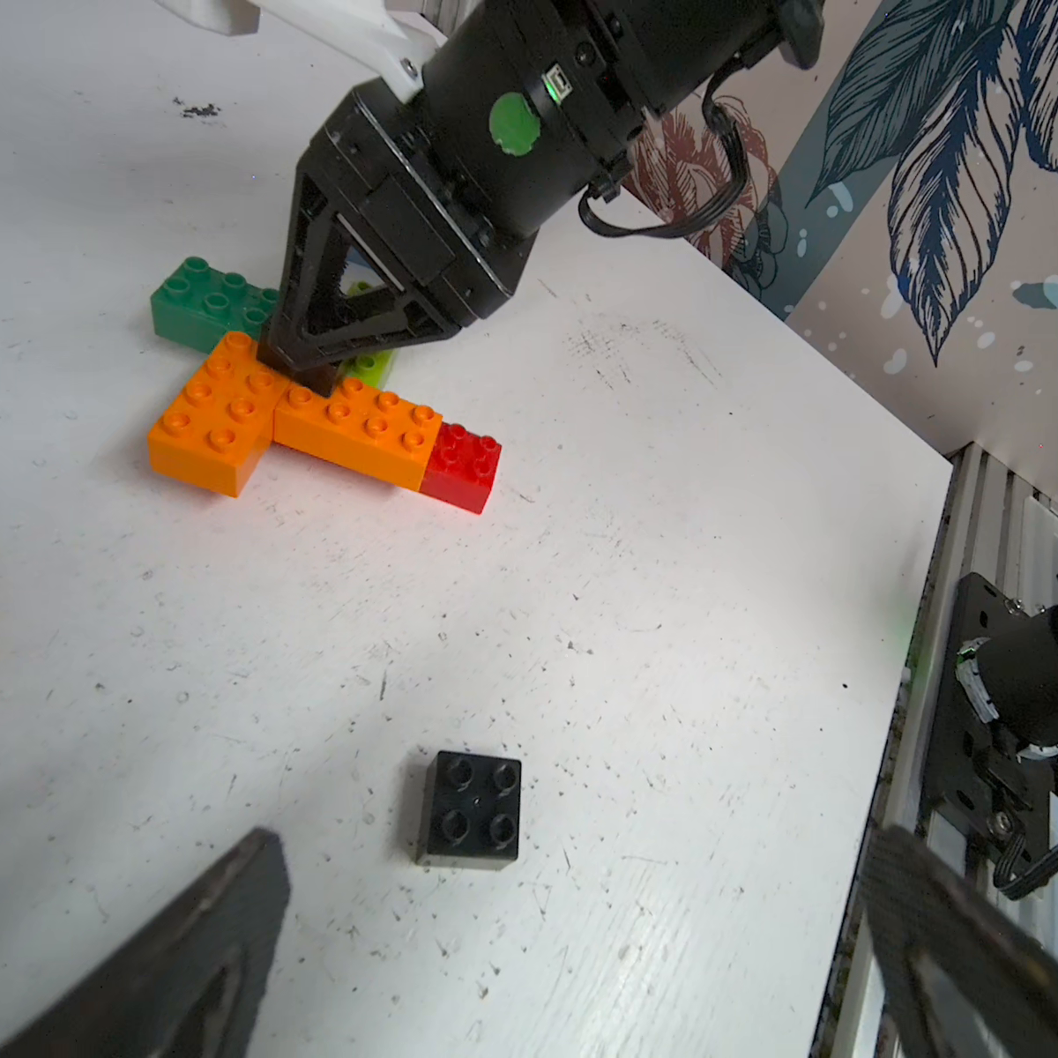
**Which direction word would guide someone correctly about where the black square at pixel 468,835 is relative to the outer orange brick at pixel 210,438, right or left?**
Right

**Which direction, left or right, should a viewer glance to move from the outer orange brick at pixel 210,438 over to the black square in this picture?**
Right

